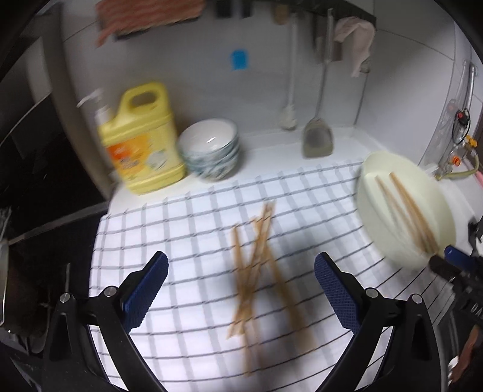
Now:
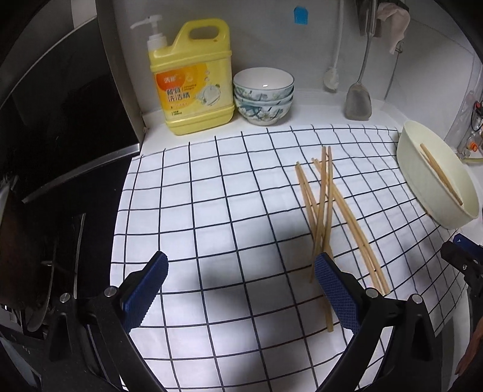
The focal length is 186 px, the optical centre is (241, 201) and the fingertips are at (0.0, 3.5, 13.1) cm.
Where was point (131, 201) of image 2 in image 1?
[102, 259]
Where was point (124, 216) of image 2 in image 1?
[96, 273]
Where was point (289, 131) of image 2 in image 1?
[234, 187]
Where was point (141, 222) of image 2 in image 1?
[109, 280]
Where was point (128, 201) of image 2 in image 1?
[99, 259]
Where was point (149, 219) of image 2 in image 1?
[115, 277]
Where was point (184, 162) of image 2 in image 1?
[141, 224]
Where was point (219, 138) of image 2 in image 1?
[170, 200]
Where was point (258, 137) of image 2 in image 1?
[203, 198]
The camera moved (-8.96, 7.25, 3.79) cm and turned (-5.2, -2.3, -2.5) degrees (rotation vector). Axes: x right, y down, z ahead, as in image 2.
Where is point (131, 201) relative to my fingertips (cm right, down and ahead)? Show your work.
Same point in image 1: (102, 259)
Lens distortion: too large to triangulate
Depth ≈ 24.0 cm
Right of the camera ≈ -16.3 cm
Down from the camera ≈ 0.0 cm
From the fingertips = (right, down, depth) - fingertips = (-16.3, 0.0, 24.0) - (0.0, 3.5, 13.1) = (-16.3, -3.5, 10.9) cm
Between the fingers? no
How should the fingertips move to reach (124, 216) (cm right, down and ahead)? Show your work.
Same point in image 1: (96, 273)
Lens distortion: too large to triangulate
Depth ≈ 22.3 cm
Right of the camera ≈ -16.4 cm
Down from the camera ≈ 2.1 cm
From the fingertips = (right, down, depth) - fingertips = (-16.4, 2.1, 22.3) - (0.0, 3.5, 13.1) = (-16.4, -1.4, 9.2) cm
Between the fingers? no
